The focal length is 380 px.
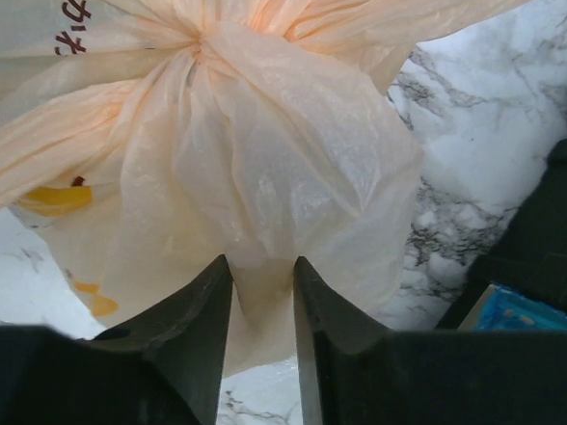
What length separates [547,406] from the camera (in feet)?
0.093

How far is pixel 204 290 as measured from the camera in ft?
0.338

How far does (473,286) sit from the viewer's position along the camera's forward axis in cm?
30.1

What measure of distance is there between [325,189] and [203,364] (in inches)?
2.75

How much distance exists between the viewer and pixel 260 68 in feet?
0.398

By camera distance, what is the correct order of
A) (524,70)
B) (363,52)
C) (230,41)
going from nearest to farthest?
(230,41) → (363,52) → (524,70)

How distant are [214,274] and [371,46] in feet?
0.327

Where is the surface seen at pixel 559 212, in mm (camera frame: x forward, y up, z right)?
(277, 0, 203)

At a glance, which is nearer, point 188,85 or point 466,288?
point 188,85

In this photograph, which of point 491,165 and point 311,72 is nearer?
point 311,72

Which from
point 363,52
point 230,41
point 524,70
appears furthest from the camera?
point 524,70

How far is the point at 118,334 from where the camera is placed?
7.1 cm

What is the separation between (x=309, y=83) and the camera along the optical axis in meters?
0.125

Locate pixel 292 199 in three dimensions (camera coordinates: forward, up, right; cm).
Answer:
(12.8, 0.4, 0.3)

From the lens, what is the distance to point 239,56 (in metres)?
0.122

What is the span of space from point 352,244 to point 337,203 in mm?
24

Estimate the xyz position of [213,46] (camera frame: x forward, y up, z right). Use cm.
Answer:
(12.4, 5.5, -2.3)

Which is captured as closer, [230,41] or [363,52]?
[230,41]

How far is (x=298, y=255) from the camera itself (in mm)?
137

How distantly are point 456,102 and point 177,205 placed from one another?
0.829 ft

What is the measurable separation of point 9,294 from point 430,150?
12.58 inches

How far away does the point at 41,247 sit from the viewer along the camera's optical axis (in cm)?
24.5

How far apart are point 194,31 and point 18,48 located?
6.2 centimetres
